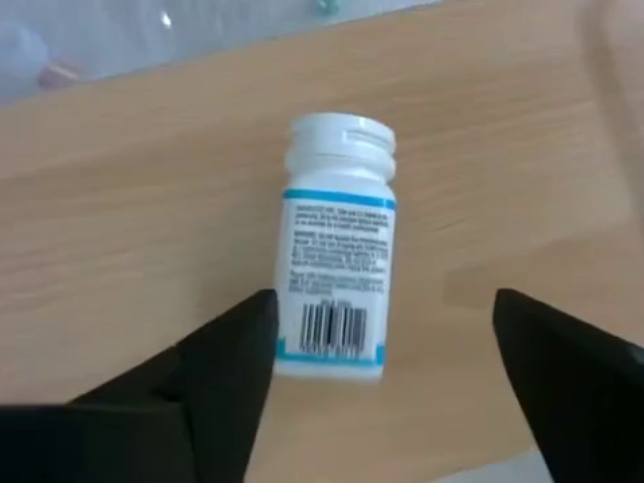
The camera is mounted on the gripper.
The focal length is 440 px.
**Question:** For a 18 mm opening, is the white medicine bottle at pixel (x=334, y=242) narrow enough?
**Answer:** no

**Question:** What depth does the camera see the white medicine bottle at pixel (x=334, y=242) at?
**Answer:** around 12.4 cm

